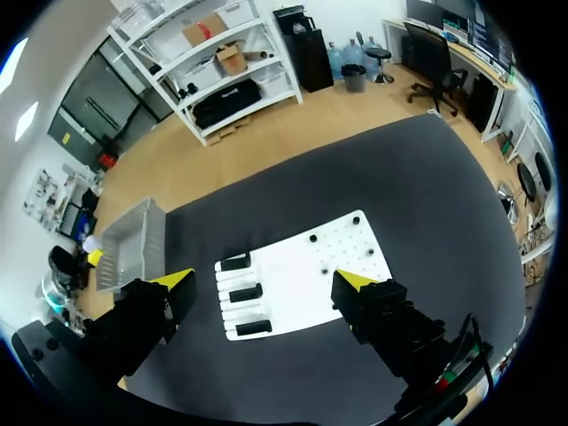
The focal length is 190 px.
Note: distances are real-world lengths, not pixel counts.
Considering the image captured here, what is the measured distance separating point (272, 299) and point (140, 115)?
421.3 cm

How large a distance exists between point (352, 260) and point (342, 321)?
10.1 cm

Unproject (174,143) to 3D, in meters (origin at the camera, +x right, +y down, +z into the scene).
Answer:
(-1.376, -0.905, 2.296)

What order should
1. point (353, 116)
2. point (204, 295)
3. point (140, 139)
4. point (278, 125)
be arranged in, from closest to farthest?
1. point (204, 295)
2. point (353, 116)
3. point (278, 125)
4. point (140, 139)

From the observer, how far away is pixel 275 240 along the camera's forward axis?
34.4 centimetres

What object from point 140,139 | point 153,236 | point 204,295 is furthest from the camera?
point 140,139

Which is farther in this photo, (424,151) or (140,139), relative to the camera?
(140,139)

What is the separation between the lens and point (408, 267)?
23.5 centimetres

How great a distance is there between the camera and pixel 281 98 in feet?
5.463

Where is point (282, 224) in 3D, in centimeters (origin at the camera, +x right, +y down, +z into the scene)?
(2.0, 3.2, 35.4)

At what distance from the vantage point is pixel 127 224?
0.483 meters

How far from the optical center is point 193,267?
38.0 centimetres

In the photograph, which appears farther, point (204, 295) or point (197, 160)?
point (197, 160)

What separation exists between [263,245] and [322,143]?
126.3cm

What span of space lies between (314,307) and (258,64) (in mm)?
1772

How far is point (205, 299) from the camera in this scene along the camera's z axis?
0.334 m

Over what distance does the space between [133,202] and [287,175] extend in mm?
2508

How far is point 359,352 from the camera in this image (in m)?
0.203

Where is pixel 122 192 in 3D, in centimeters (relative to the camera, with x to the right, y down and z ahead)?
(-243.7, -24.8, 236.3)

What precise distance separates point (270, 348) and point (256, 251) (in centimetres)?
18.2

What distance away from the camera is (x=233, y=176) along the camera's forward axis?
5.106ft

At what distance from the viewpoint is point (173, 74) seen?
146.3cm

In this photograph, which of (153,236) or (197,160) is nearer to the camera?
(153,236)
